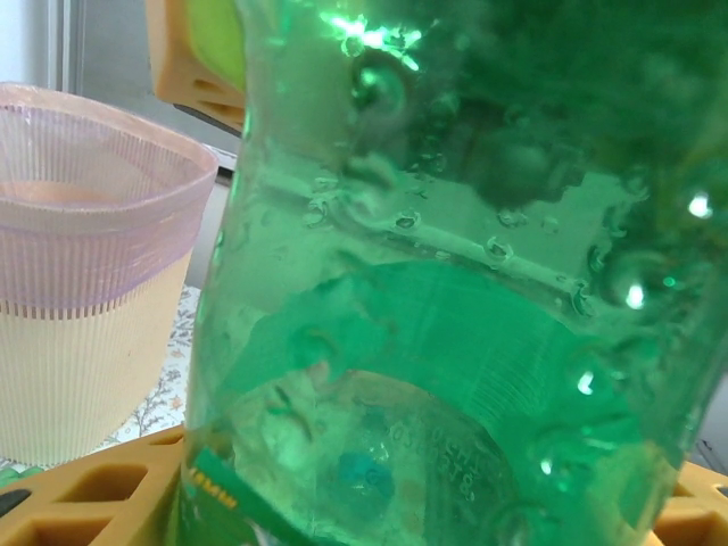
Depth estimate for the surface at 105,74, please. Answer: ~73.8 centimeters
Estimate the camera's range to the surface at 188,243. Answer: ~44.3 centimeters
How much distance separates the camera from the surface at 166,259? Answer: ~40.7 centimeters
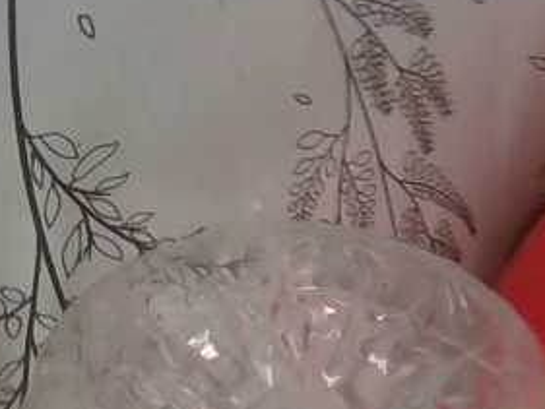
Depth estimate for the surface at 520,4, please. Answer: ~12.9 centimeters
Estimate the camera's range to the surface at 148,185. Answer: ~10.1 centimeters
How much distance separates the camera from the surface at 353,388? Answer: ~9.3 centimeters
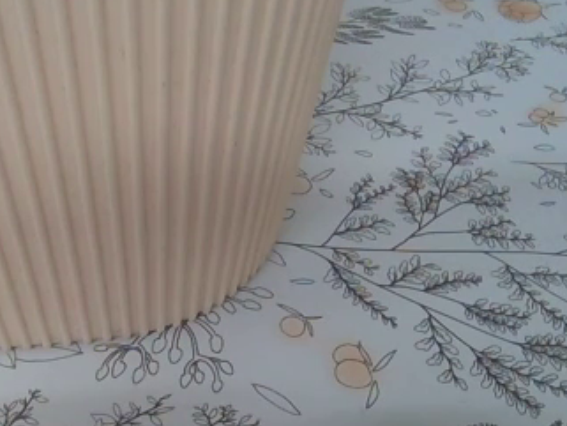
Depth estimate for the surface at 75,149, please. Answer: ~12.7 centimeters
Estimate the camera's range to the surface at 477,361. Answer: ~18.8 centimeters
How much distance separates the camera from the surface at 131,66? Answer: ~11.7 centimeters
